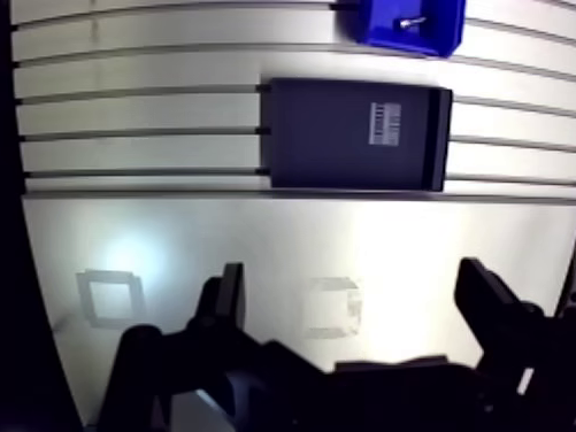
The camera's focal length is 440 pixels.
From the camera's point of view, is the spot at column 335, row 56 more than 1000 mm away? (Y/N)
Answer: N
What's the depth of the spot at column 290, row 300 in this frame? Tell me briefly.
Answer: Roughly 578 mm.
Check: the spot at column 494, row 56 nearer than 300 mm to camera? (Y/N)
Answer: N
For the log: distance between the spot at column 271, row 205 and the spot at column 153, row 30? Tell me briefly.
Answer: I get 254 mm.
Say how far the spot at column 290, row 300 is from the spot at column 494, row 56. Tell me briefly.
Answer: 414 mm
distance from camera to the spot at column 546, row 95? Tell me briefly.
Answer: It's roughly 501 mm from the lens.
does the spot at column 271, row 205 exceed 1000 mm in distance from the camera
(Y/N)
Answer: N
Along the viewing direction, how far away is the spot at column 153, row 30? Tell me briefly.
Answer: About 465 mm from the camera.
